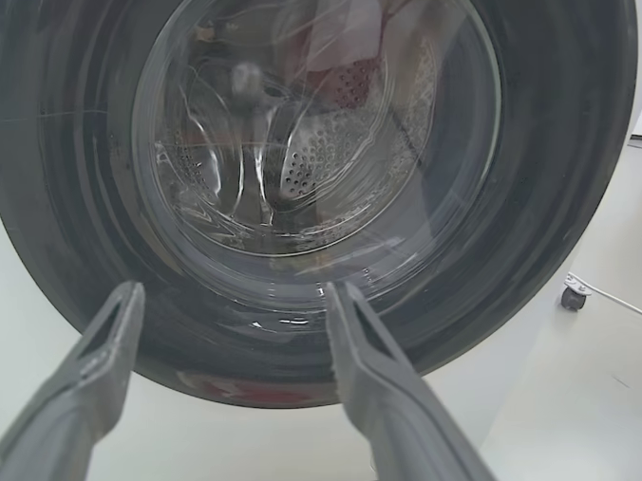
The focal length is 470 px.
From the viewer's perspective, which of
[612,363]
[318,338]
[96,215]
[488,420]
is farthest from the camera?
[612,363]

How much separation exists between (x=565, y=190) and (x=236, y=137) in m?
0.287

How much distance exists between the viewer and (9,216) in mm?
307

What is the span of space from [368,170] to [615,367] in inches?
38.18

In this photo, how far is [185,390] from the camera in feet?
1.369

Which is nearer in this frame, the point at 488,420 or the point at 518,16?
the point at 518,16

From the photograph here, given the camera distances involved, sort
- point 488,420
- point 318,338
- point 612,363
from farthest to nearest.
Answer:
point 612,363 > point 488,420 > point 318,338

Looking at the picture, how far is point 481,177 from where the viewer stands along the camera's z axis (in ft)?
1.484

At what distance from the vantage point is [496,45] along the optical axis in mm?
388

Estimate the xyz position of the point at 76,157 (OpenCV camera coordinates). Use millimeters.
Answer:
(-174, -61, 313)

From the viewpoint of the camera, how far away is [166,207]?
1.256ft

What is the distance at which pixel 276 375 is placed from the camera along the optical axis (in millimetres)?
441

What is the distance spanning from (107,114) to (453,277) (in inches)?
13.33

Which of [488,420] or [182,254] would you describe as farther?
[488,420]

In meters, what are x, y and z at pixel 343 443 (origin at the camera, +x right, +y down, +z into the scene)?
(0.029, 0.252, 0.569)

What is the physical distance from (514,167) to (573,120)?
0.175ft

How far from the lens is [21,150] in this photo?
294 mm

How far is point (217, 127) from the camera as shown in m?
0.392

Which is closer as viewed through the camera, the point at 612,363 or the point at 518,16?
the point at 518,16

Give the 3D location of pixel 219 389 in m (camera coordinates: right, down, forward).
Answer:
(-0.095, 0.144, 0.427)

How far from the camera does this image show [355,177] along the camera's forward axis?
0.454 m

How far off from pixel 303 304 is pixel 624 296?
4.404ft

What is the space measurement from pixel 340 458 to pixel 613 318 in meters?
1.053
